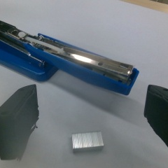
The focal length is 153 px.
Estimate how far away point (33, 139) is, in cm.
12.5
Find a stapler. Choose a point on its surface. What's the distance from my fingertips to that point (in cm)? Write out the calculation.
Where the fingertips would meet: pixel (89, 92), depth ≈ 11.2 cm
Stapler: pixel (52, 52), depth ≈ 14.7 cm
Ahead = object depth − fingertip depth = 14.7 − 11.2 = 3.5 cm
Right of the fingertips ≈ -3.3 cm
Down from the fingertips ≈ -3.6 cm
Straight-line distance = √(ahead² + right² + down²) = √(3.5² + (-3.3)² + (-3.6)²) = 6.0 cm
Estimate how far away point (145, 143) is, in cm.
12.5
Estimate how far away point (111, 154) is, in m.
0.119
